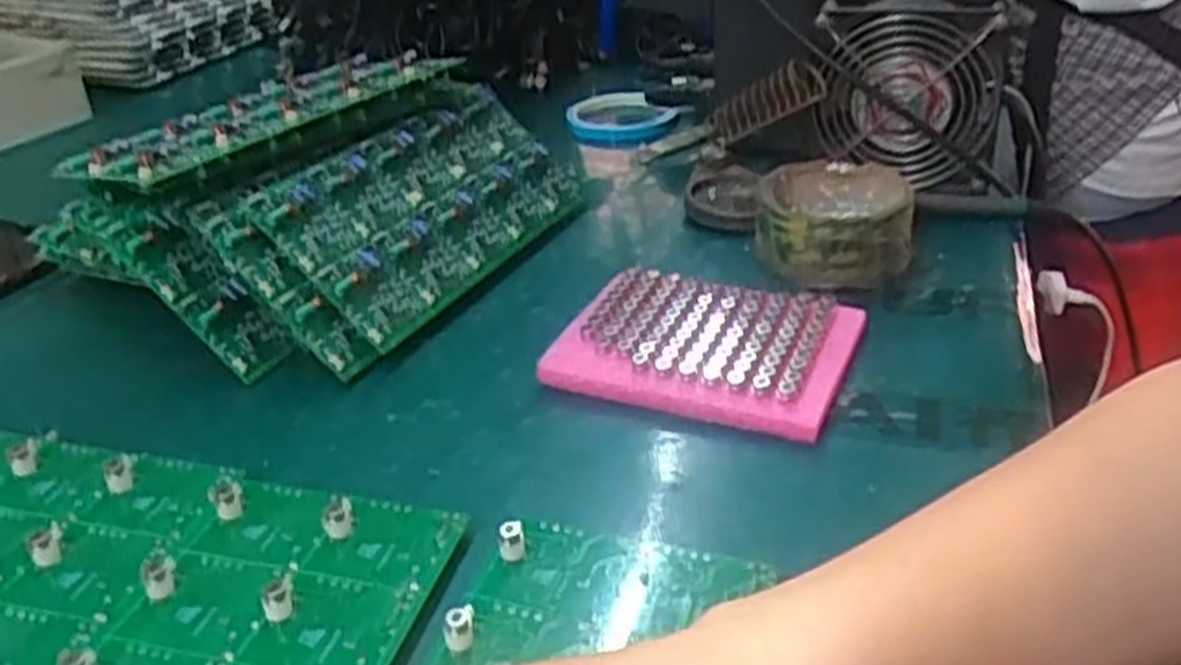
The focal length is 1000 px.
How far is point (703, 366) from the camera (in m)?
0.505
